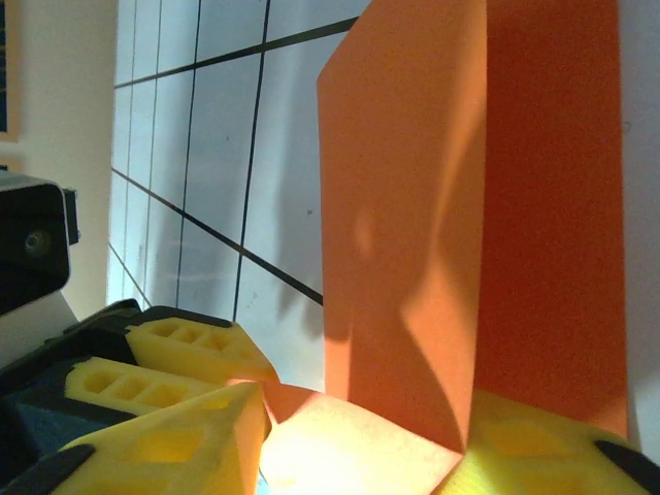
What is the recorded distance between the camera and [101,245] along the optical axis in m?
0.61

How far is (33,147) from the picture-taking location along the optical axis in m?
0.54

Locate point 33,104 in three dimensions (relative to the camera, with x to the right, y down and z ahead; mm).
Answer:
(-387, -192, 527)

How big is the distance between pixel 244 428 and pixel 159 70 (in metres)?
0.35

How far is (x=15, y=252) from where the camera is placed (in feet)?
0.44

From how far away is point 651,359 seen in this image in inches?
2.94

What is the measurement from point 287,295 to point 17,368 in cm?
9.7

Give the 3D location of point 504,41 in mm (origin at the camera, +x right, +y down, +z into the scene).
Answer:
(41, -50, 95)

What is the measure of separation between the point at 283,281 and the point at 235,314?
0.178 ft

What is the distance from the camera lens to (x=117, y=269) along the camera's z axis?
1.652 ft

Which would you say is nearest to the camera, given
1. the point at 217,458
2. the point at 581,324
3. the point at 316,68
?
the point at 217,458

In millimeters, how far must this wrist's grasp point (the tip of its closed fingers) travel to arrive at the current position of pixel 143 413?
60

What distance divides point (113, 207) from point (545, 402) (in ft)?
1.79

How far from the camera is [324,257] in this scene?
6.04 inches

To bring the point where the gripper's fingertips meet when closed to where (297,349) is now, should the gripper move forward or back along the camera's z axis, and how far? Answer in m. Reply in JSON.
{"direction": "forward", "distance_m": 0.079}

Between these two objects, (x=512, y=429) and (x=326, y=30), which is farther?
(x=326, y=30)

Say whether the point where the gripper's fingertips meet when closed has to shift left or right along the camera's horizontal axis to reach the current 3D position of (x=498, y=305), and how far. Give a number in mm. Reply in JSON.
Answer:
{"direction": "right", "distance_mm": 38}

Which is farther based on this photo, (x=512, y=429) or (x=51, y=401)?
(x=51, y=401)

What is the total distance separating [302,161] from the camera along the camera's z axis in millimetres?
167

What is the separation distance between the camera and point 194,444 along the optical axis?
7.1 cm

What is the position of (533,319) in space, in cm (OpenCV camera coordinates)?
(4.6, 1.5, 9.0)

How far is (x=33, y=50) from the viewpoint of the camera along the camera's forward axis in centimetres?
51.2

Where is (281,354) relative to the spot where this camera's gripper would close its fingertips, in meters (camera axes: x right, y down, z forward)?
(-0.024, 0.012, 0.090)

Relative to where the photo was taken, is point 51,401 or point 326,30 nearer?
point 51,401

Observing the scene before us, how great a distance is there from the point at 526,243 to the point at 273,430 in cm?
8.0

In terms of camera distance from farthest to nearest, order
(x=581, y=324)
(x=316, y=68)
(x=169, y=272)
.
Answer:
(x=169, y=272) → (x=316, y=68) → (x=581, y=324)

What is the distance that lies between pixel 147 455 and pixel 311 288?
0.323 ft
